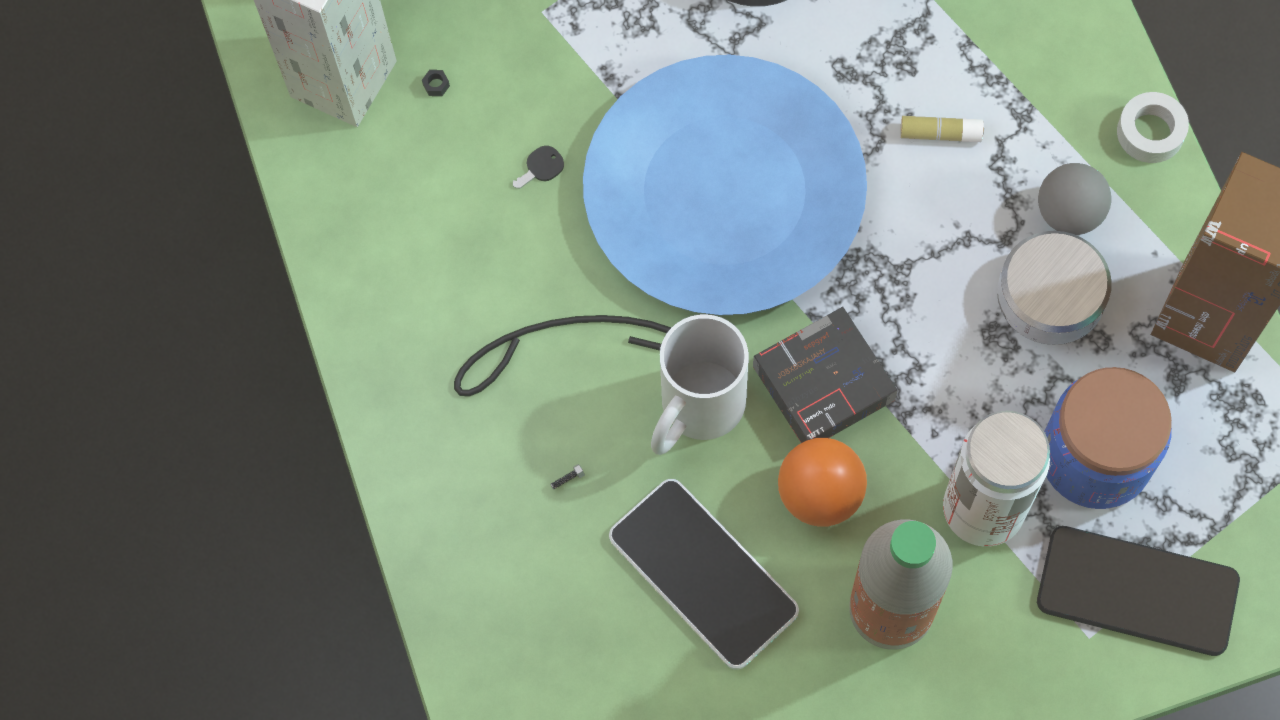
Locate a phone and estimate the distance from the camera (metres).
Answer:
(1138, 590), 1.718 metres

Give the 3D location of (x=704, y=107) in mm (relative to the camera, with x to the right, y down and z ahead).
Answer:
(52, -205, 1862)

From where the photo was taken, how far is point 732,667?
1.708 metres

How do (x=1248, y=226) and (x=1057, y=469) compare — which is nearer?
(x=1248, y=226)

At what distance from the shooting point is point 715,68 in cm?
186.3

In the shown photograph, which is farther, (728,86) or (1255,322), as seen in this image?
(728,86)

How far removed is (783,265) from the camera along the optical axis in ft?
5.942

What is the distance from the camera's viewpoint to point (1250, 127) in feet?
8.459

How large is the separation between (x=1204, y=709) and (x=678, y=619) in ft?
2.802

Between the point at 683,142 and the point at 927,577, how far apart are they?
45.9 centimetres

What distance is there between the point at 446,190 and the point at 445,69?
109 millimetres

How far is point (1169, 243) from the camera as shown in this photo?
5.973 feet

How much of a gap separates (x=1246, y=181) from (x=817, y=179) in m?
0.362

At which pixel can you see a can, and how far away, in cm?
(1054, 287), 177.3 cm

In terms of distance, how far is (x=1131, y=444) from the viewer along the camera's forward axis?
166.6 centimetres

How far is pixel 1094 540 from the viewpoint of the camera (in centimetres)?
173.2

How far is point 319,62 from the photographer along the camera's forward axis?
1779 mm

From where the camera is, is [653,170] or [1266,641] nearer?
[1266,641]

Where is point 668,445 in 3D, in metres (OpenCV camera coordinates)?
(0.022, 0.065, 1.738)
